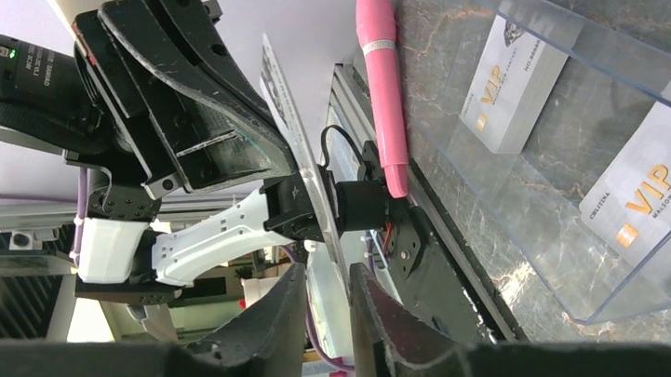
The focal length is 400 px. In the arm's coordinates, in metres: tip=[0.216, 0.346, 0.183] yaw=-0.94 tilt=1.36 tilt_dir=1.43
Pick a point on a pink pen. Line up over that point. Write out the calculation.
Pink pen: pixel (375, 20)
Where the gripper would land: (660, 245)
Gap right in the image ≈ -0.302 m
Gap up in the image ≈ 0.206 m
Image right, in the arm's axes = (cos(yaw), sin(yaw)) = (cos(-0.94), sin(-0.94)) = (0.590, -0.808)
Image up, in the arm's axes = (-sin(yaw), cos(yaw)) = (0.808, 0.590)
Move = gap right · image right + gap up · image up = -0.302 · (0.590, -0.808) + 0.206 · (0.808, 0.590) = (-0.012, 0.366) m
Target = tip + move = (0.216, 0.346) + (-0.012, 0.366) = (0.204, 0.712) m
Distance to move = √((-0.012)² + 0.366²) = 0.366 m
Already lined up (within 0.02 m)? 0.366 ≥ 0.02, so no
